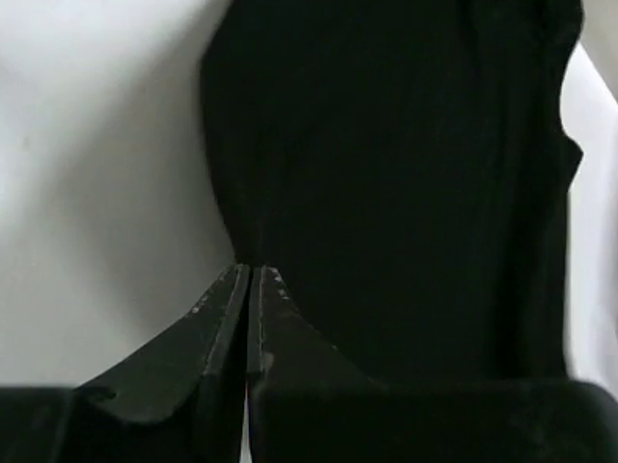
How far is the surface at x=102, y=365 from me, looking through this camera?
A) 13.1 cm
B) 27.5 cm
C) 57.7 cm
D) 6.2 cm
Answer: B
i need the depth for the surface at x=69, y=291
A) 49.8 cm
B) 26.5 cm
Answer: B
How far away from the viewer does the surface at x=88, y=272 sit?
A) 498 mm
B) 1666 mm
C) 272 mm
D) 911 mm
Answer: C
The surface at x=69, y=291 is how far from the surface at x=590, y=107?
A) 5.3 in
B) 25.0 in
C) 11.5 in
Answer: B
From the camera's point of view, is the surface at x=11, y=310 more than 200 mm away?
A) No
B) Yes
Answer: B
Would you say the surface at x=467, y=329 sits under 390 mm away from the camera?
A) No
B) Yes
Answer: A
